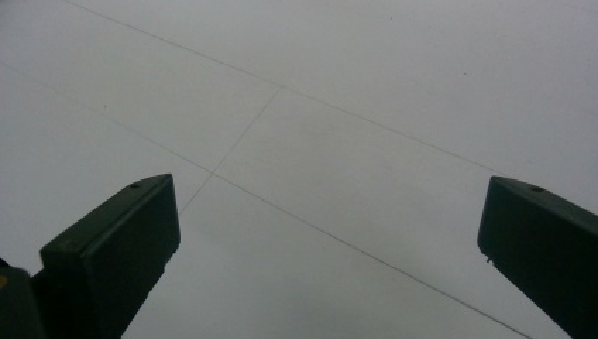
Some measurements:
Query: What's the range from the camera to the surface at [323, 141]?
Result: It's roughly 8.8 in from the lens.
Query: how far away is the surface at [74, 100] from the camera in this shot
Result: The surface at [74, 100] sits about 9.8 in away.
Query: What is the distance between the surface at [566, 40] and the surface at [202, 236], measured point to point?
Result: approx 13.6 in
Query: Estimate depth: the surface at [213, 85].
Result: 10.0 in or so.
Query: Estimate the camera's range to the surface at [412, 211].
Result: It's 7.7 in away.
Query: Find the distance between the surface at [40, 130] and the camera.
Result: Looks like 9.3 in.
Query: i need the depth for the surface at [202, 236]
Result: Depth: 7.5 in.
